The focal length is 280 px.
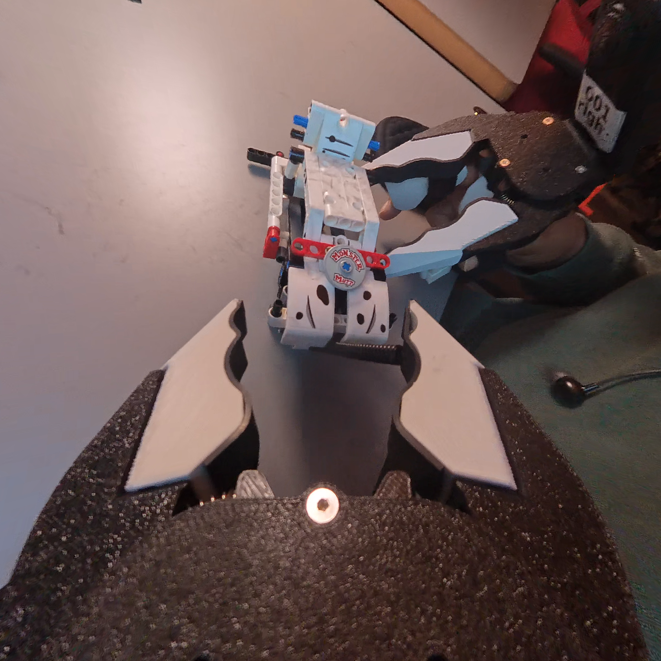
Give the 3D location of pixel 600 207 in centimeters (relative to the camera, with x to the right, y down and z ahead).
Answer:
(221.6, -100.7, 227.5)

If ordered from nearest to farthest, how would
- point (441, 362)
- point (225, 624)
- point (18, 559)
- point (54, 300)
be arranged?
point (225, 624) → point (441, 362) → point (18, 559) → point (54, 300)

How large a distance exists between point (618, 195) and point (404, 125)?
344.3 centimetres

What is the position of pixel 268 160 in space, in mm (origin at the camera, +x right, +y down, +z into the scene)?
(-56, -153, 250)

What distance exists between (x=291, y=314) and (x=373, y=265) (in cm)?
5.4

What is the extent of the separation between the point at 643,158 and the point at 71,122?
12.646ft

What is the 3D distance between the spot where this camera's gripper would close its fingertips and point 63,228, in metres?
0.182

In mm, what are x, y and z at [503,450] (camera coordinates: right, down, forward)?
(41, 29, 66)

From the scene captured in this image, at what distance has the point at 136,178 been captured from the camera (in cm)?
20.9

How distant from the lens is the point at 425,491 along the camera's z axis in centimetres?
7.0

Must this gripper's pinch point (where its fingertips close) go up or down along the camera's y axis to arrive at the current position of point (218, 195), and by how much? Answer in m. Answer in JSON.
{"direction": "up", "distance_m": 0.097}

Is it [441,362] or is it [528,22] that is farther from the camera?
[528,22]

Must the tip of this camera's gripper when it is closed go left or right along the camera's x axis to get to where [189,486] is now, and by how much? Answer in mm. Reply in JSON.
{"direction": "left", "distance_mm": 30}

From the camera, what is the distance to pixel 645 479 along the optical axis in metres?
0.128

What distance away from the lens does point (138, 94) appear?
0.778ft

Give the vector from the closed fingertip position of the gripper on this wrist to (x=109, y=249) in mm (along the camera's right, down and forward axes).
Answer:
(-147, -39, 31)

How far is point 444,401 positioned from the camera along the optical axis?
3.12 inches

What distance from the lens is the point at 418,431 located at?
7.1cm

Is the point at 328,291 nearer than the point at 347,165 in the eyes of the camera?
Yes

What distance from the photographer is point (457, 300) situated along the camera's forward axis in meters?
0.283

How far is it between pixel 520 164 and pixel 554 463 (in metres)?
0.197

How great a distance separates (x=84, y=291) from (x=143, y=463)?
0.531 ft

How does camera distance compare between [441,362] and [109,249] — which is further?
[109,249]

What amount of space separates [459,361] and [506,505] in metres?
0.045

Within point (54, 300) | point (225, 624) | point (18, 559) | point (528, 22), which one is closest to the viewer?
point (225, 624)

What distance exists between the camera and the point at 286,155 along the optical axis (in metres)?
0.272

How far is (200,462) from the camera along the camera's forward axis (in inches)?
2.48
